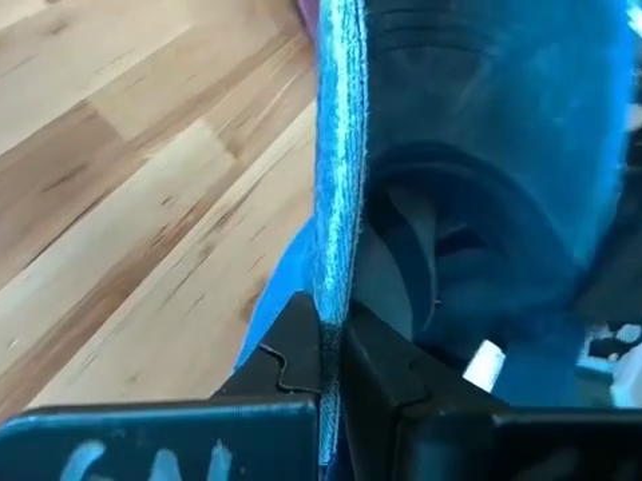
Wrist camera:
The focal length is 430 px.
depth to the spot at pixel 94,344 - 206 mm
the spot at pixel 459,254 distance to camera - 185 mm
the spot at pixel 435,134 z distance from camera - 165 mm
the spot at pixel 519,259 camera depth - 183 mm
